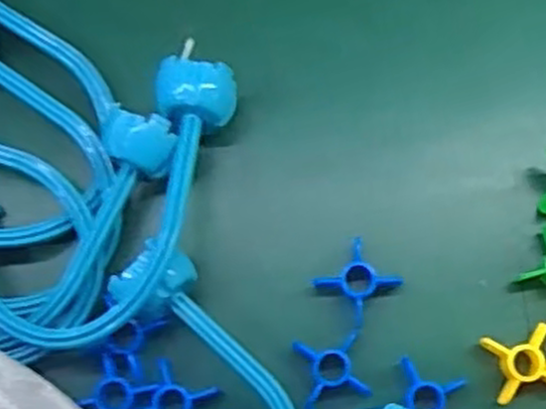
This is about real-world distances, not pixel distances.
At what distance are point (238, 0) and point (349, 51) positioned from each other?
3.13 inches

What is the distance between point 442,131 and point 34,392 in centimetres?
29.7

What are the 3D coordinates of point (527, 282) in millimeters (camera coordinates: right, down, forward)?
(163, 49, 484)

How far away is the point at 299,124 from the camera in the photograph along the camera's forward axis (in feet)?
1.733

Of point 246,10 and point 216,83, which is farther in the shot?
point 246,10

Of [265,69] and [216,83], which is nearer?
[216,83]

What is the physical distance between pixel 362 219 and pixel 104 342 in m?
0.181

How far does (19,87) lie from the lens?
1.659ft

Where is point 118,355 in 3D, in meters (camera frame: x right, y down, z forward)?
(-0.092, 0.091, 0.474)

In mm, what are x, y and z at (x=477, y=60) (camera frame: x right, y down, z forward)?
(138, -97, 525)

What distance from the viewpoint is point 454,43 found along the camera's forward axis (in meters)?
0.527

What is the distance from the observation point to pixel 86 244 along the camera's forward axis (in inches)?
18.84

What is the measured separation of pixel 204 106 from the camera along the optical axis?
18.75 inches

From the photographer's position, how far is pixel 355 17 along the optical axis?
0.531 m

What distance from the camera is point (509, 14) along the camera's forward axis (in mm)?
530

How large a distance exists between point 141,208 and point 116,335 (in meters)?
0.080

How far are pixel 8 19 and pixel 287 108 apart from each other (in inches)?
7.08

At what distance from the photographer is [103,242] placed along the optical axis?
0.484 m

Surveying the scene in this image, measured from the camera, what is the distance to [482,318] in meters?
0.483

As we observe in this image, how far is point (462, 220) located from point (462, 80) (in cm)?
9.5
